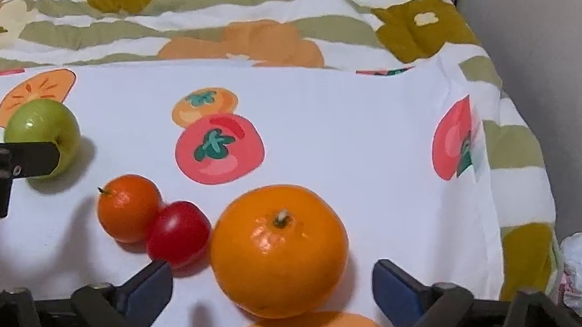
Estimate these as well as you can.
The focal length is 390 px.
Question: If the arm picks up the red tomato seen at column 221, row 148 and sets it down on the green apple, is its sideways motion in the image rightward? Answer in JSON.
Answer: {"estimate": "no"}

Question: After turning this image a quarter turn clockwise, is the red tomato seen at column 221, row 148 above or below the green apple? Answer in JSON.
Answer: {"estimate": "below"}

